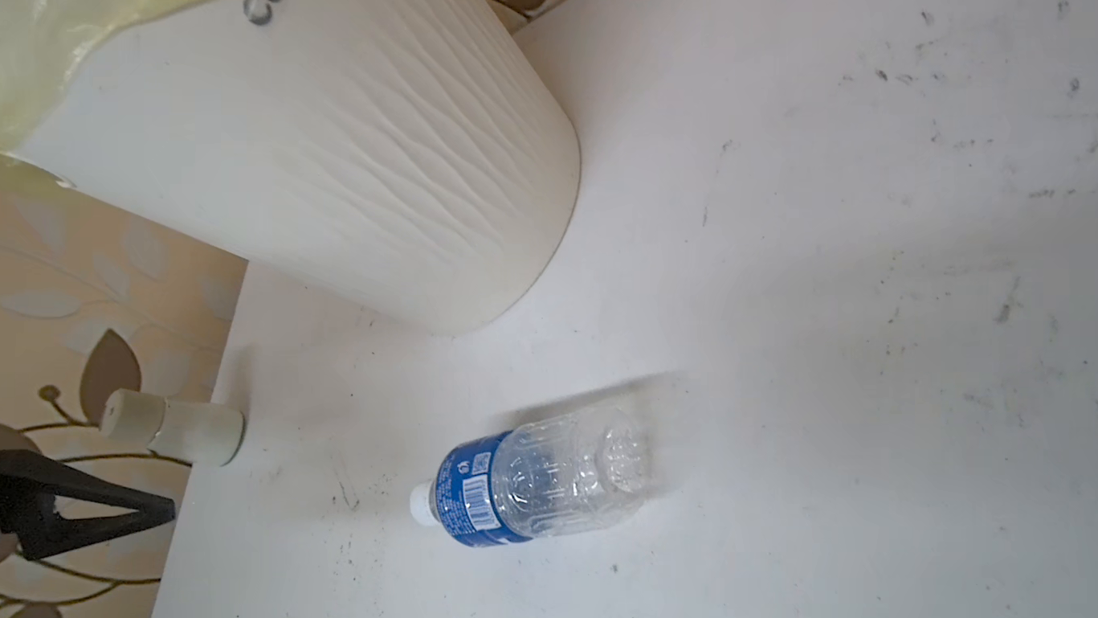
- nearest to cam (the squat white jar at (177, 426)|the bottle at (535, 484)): bottle
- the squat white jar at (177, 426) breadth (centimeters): 5.8
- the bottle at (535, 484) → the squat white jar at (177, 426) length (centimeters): 47.9
